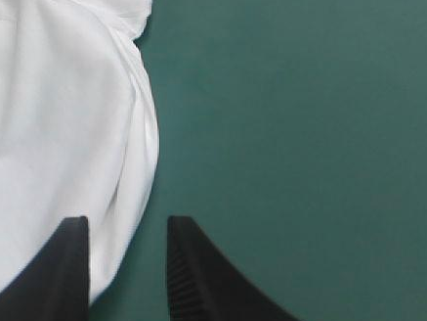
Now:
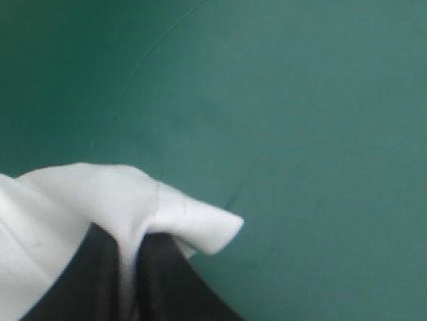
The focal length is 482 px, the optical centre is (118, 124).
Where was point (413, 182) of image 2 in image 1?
[216, 169]
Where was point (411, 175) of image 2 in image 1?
[214, 166]
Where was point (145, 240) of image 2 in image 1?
on the gripper
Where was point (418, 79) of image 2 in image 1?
[211, 117]
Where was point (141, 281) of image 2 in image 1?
on the gripper
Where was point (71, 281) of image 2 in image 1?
on the gripper
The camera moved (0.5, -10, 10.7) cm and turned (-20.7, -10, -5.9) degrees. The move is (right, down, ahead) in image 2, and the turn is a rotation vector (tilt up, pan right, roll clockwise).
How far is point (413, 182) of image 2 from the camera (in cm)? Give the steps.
In image 1: (216, 169)
Lens distortion: small
Corrected for the turn = (216, 169) rotated by (20.7, 10, 5.9) degrees = (317, 5)
Shift in y = 5 - 182 = -177 px
Pixels from centre = 5 - 124 = -119 px
Depth = (focal length · move down - pixels from centre · move ahead) / shift = (482 · (-10) - (-119) · 10.7) / (-177) = (-4820 - (-1273.3)) / (-177) = -3546.7 / (-177) = 20.0 cm
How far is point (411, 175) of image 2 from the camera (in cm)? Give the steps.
In image 1: (214, 166)
Lens distortion: small
Corrected for the turn = (214, 166) rotated by (20.7, 10, 5.9) degrees = (315, 1)
Shift in y = 1 - 175 = -174 px
Pixels from centre = 1 - 124 = -123 px
Depth = (focal length · move down - pixels from centre · move ahead) / shift = (482 · (-10) - (-123) · 10.7) / (-174) = (-4820 - (-1316.1)) / (-174) = -3503.9 / (-174) = 20.1 cm
